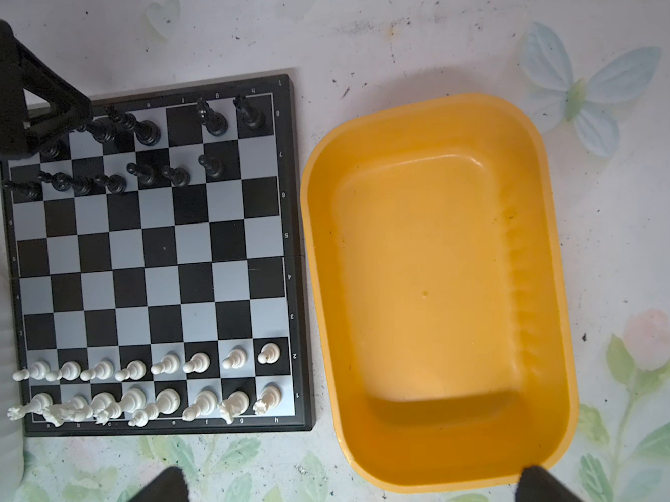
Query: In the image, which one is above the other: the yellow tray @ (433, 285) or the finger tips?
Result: In the image, the yellow tray @ (433, 285) is above the finger tips.
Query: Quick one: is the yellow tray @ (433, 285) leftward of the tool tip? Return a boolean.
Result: false
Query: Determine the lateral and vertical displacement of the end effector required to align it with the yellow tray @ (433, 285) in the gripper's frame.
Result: In the tool frame, pointing the fingers straight at the yellow tray @ (433, 285) calls for a shift of 72 millimeters right and 39 millimeters down.
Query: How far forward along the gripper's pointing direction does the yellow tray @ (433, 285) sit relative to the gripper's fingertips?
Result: To be level with the yellow tray @ (433, 285), the gripper must still advance 198 millimeters.
